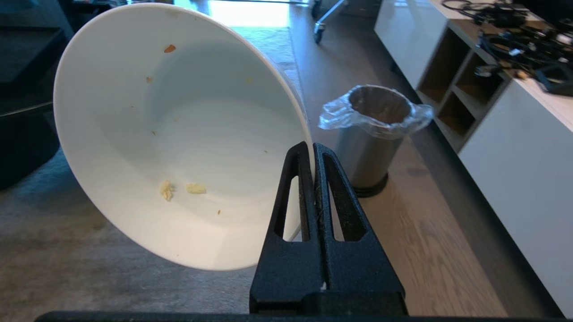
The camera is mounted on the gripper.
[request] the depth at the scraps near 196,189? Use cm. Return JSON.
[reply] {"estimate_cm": 18.2}
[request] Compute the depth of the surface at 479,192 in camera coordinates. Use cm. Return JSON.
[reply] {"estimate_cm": 103.5}
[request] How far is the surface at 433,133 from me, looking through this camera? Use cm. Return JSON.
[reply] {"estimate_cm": 123.3}
